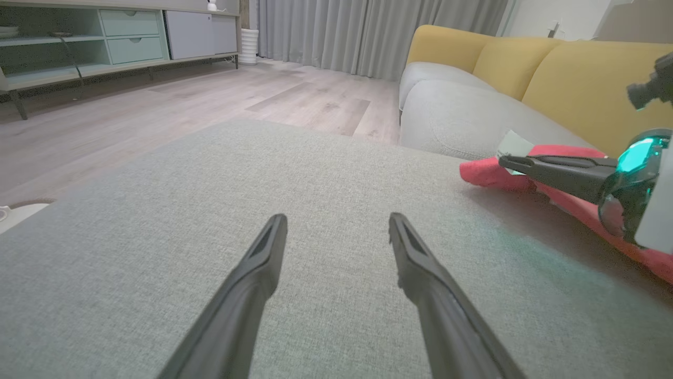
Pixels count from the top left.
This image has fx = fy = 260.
how much behind the point at column 396, row 204 is the low cabinet at pixel column 131, row 32
(in metres) Format: JSON
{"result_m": 1.219}
Give me the depth of the sofa at pixel column 578, row 73. (in metres) Format: JSON
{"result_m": 0.979}
How far does the point at column 436, row 141 sit from the cushion at pixel column 315, row 168? (in metres) Format: JSON
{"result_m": 0.444}
Compare the point at column 212, row 322 with the point at column 544, row 106: which one is closer to the camera? Format: JSON
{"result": "point at column 212, row 322"}
